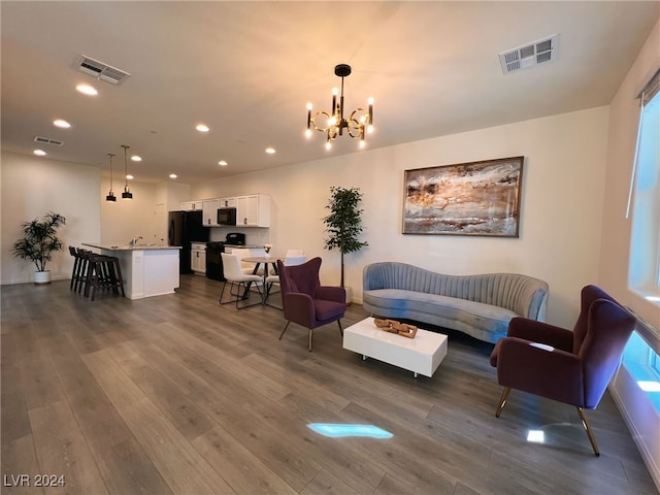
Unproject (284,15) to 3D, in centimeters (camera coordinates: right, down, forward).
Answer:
(-32, -161, 185)

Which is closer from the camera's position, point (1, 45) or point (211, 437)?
point (211, 437)

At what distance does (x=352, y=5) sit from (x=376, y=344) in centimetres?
265

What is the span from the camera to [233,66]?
2430mm

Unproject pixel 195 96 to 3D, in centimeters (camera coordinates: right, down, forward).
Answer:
(-152, -171, 300)

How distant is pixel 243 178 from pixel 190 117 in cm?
364

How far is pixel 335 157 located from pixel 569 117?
3.52 metres

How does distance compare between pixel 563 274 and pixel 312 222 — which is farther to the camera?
pixel 312 222

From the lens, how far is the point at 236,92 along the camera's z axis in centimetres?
288

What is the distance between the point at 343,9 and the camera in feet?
5.85

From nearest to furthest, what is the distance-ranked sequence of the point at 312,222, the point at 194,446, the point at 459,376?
the point at 194,446, the point at 459,376, the point at 312,222

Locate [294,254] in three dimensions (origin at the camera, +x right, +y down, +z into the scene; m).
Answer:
(-0.77, 0.14, 5.73)

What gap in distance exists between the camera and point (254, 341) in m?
3.18

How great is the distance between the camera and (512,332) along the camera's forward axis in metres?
2.36

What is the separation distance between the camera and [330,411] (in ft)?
6.53

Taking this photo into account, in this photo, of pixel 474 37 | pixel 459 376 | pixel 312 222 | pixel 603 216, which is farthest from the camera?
pixel 312 222

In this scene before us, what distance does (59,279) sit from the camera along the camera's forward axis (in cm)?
630

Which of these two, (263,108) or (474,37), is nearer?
(474,37)

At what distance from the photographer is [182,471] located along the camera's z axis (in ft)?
4.80

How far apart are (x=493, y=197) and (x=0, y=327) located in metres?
6.62

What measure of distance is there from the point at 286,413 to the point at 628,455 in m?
2.21

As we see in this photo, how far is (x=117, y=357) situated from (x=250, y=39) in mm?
3193

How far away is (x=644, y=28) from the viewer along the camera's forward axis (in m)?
1.87
